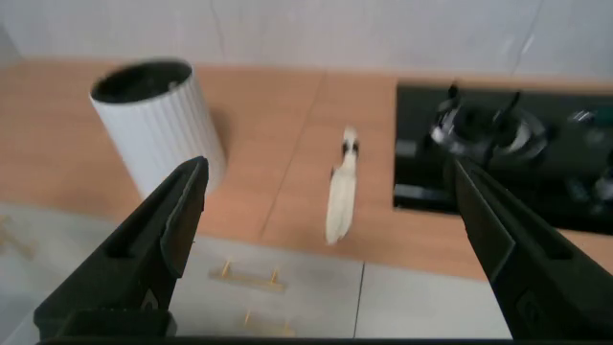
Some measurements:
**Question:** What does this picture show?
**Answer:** A black two-fingered gripper faces a wooden kitchen counter with a white ribbed container, a slim pale object and a black gas stove on it, above white drawers with gold handles.

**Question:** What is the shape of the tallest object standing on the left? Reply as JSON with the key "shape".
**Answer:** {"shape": "cylinder"}

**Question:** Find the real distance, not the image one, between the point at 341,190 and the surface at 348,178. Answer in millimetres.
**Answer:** 29 millimeters

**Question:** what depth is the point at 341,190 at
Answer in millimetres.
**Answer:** 525 millimeters

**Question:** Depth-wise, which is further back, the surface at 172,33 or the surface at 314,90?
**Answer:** the surface at 172,33

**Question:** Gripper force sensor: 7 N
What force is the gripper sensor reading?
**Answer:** The gripper force sensor reads 7 N.

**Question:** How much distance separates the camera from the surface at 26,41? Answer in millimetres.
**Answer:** 1045 millimeters

